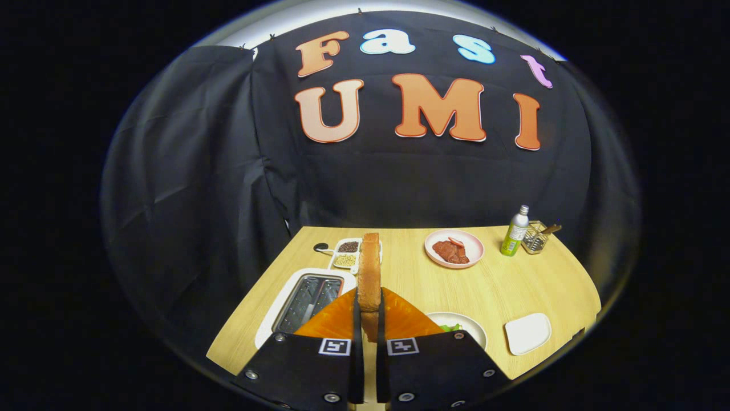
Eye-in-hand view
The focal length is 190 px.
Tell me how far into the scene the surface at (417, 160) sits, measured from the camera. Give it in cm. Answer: 71.4
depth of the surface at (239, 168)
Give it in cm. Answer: 69.0
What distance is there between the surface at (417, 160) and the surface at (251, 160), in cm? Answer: 76.9
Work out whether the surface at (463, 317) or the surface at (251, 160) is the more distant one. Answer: surface at (251, 160)
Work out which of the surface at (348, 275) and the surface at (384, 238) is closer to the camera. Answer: surface at (348, 275)
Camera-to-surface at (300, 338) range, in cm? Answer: 6.3
